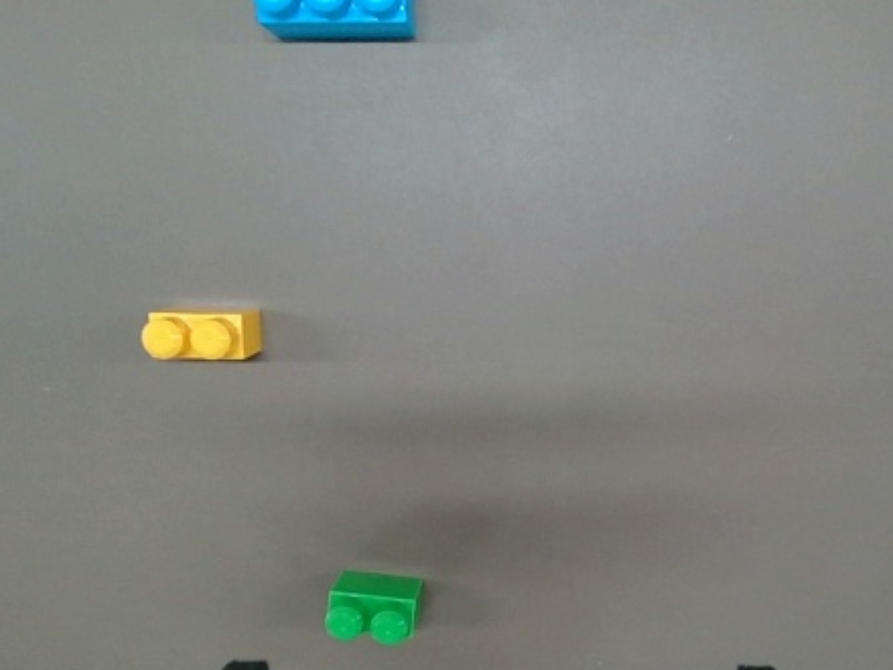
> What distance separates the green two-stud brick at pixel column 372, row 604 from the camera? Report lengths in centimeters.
56.1 cm
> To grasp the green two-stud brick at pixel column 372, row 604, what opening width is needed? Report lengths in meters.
0.066 m
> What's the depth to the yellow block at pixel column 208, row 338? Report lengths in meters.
0.515 m
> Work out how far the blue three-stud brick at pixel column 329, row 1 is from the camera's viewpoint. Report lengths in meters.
0.477 m
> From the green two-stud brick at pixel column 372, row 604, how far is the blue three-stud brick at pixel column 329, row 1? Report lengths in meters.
0.400 m
